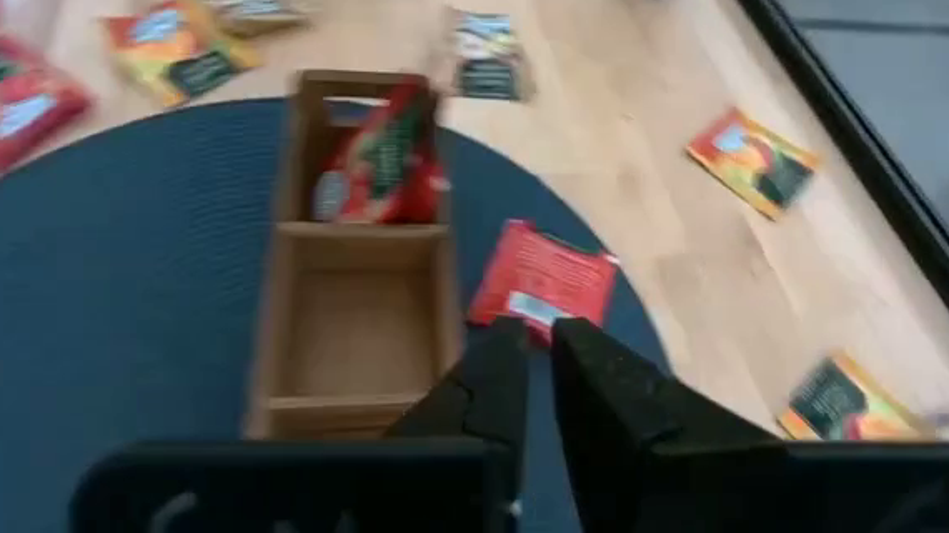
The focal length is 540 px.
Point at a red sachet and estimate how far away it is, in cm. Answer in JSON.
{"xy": [546, 282], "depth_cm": 29.5}
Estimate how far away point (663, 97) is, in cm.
40.1
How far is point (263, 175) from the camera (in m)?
0.301
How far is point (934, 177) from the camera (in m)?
1.719
